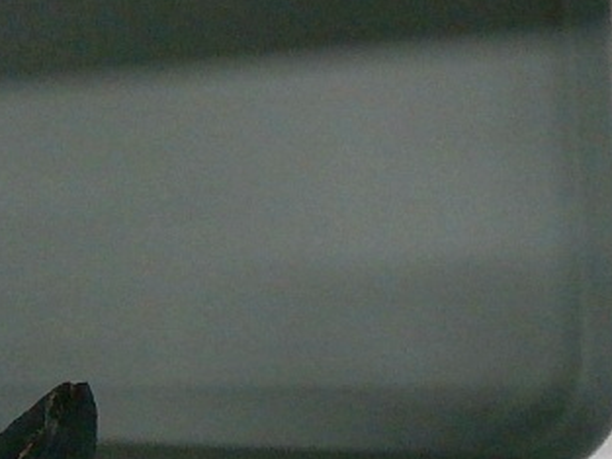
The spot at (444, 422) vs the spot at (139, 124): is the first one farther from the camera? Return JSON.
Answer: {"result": false}
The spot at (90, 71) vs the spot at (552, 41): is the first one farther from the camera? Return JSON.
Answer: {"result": true}
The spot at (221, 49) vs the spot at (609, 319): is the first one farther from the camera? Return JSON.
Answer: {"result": true}
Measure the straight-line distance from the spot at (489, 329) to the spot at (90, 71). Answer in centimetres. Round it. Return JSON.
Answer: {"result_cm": 15}
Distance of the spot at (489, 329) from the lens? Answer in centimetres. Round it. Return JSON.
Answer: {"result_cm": 18}
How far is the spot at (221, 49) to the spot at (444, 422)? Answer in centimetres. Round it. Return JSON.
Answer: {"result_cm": 13}
